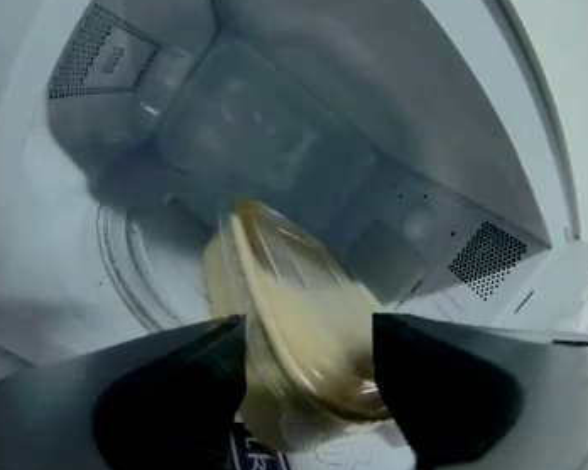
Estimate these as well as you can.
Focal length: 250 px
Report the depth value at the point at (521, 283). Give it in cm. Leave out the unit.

15.3

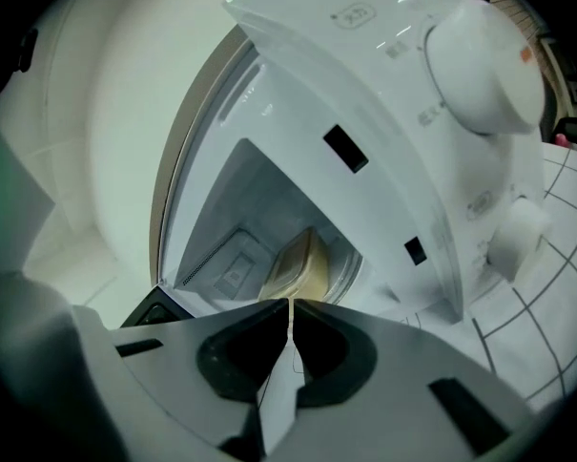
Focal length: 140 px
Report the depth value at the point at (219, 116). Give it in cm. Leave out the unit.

6.4

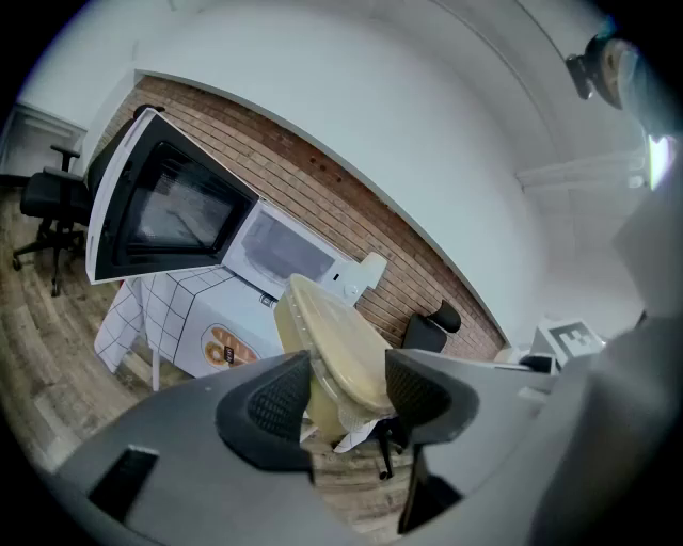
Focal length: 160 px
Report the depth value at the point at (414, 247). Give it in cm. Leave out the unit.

104.3

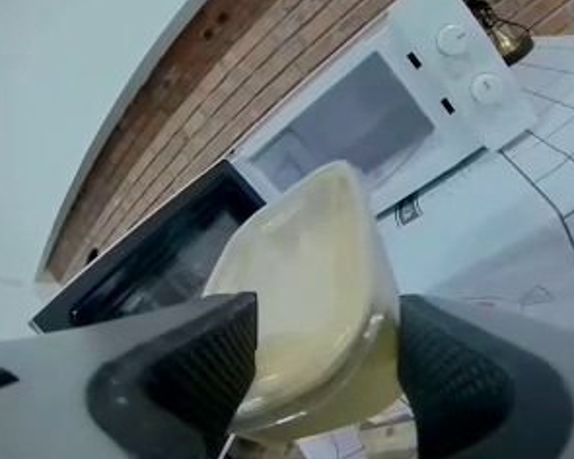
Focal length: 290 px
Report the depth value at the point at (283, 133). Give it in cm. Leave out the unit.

45.2

